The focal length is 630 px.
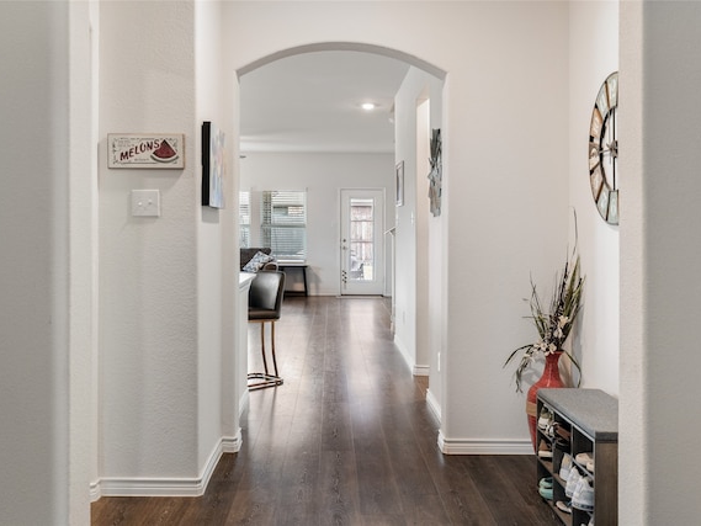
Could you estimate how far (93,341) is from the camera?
2.57 meters

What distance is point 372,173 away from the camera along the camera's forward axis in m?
11.2

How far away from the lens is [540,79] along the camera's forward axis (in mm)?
3200

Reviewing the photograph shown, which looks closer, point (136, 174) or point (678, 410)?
point (678, 410)

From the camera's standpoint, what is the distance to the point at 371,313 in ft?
29.1

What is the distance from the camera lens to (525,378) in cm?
323

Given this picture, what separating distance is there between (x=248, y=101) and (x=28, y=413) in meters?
5.87

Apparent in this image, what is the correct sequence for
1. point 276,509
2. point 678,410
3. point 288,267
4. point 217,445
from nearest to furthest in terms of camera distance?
point 678,410
point 276,509
point 217,445
point 288,267

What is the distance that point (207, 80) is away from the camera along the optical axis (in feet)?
9.36

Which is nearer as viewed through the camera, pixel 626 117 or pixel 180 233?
pixel 626 117

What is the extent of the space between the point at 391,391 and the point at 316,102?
11.9ft

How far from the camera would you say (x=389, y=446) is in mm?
3347

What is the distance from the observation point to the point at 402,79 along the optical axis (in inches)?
229

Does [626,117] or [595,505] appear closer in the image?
[626,117]

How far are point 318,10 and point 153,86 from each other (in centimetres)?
99

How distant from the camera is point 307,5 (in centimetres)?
315

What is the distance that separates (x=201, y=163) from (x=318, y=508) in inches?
59.7

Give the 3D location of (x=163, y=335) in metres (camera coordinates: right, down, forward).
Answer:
(-0.79, 0.31, 2.66)

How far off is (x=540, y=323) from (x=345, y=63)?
3.06m

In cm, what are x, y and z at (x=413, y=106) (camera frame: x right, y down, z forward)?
(52, -129, 525)

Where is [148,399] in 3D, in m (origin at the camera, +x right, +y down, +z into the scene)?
(-0.85, 0.58, 2.67)

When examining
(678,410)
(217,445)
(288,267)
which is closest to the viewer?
(678,410)

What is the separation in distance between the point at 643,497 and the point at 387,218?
9.83 metres
